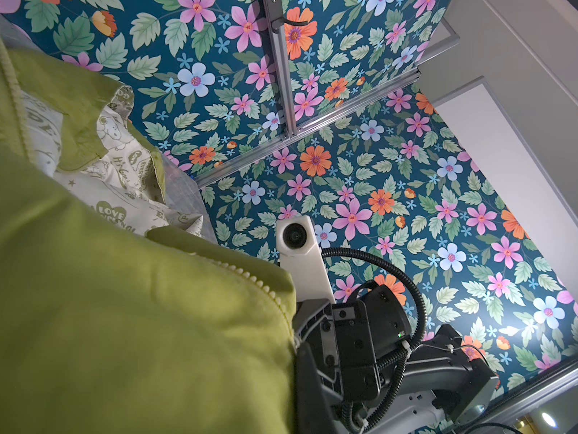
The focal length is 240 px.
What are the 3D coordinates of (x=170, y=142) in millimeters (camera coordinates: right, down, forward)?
(-337, -197, 703)

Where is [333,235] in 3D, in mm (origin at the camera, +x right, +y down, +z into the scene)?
(155, 61, 833)

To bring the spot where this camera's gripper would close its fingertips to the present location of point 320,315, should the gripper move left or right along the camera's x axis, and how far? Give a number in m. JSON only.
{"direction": "right", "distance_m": 0.022}

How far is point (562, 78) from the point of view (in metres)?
1.36

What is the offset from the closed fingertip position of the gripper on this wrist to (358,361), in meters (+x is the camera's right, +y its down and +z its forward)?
(0.052, 0.053, 0.091)

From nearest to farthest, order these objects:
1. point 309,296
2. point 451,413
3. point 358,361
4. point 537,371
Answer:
1. point 358,361
2. point 309,296
3. point 451,413
4. point 537,371

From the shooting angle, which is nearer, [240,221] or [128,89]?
[128,89]

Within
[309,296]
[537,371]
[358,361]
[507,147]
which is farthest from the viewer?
[507,147]

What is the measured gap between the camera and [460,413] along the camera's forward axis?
366mm

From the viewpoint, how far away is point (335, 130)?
0.91 meters

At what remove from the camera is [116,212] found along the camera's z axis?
0.33 metres

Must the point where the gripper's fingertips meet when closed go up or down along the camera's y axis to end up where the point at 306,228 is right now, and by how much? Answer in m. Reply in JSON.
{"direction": "up", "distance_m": 0.042}

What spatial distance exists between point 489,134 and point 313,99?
0.70 metres

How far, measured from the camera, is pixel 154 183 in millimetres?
492

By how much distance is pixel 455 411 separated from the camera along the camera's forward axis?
0.37 meters

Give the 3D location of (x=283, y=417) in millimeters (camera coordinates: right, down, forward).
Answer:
(-1, 50, 64)

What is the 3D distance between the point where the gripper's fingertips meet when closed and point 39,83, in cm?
42.3

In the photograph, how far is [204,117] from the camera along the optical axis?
68.0 centimetres

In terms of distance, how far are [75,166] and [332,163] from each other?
726mm

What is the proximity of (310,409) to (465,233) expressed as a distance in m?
0.92

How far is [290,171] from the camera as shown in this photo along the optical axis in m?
0.90

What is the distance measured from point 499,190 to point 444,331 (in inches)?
29.53

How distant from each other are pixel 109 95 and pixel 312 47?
46.7 centimetres

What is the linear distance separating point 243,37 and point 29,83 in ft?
1.26

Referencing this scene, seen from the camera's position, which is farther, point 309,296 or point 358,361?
point 309,296

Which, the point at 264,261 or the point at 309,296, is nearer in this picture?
the point at 264,261

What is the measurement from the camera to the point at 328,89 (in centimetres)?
78.6
